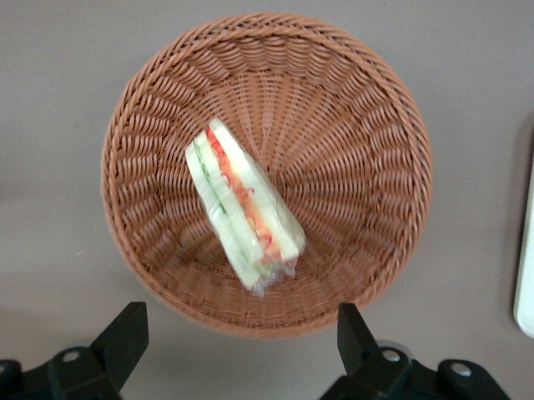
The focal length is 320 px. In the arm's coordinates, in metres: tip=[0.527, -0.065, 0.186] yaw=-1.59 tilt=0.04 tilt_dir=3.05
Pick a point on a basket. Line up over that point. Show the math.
Basket: pixel (312, 103)
Going straight down, the gripper lands at: (251, 258)
Offset right in the picture ~ 0.055 m
Offset up in the picture ~ 0.114 m
Picture right, in the arm's axes = (cos(yaw), sin(yaw)) = (cos(-1.59), sin(-1.59)) = (-0.019, -1.000)
Picture up, in the arm's axes = (-sin(yaw), cos(yaw)) = (1.000, -0.019)
Move = offset right * picture right + offset up * picture up = 0.055 * (-0.019, -1.000) + 0.114 * (1.000, -0.019) = (0.113, -0.057) m
Target = tip + move = (0.527, -0.065) + (0.113, -0.057) = (0.640, -0.122) m
Length of the move = sqrt(0.113**2 + (-0.057)**2) = 0.127 m
Already lined up (within 0.02 m)? 0.127 >= 0.02, so no
